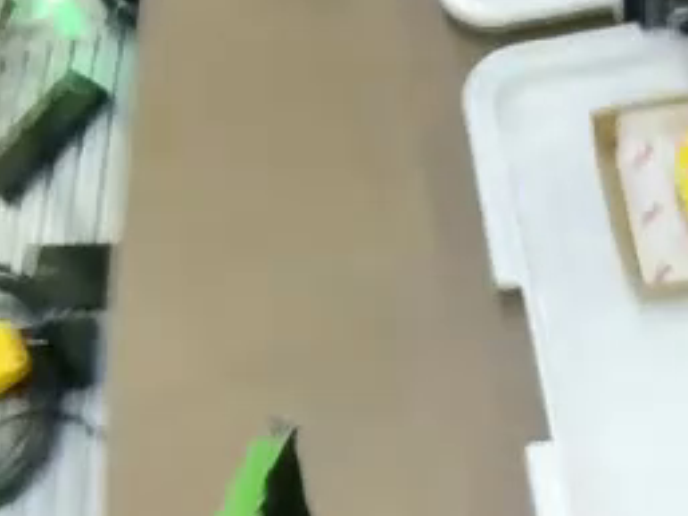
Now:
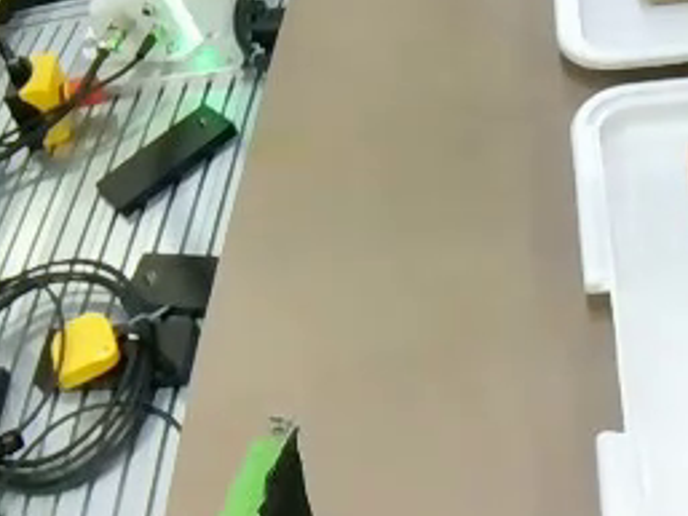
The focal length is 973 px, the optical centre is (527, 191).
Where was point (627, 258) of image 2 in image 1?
[536, 246]
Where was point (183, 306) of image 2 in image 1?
[82, 301]
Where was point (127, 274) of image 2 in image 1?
[18, 269]
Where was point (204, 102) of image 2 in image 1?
[71, 66]
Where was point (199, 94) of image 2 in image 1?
[65, 58]
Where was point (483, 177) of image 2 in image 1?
[374, 158]
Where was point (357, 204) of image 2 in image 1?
[247, 199]
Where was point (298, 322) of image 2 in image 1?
[203, 338]
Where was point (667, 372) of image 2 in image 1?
[587, 367]
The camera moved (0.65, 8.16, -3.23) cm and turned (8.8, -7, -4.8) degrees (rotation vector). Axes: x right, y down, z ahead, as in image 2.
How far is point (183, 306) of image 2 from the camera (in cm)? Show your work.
Same point in image 1: (82, 301)
Lens distortion: too large to triangulate
Depth ≈ 80.8 cm
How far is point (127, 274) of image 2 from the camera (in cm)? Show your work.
Same point in image 1: (18, 269)
Lens distortion: too large to triangulate
Depth ≈ 86.1 cm
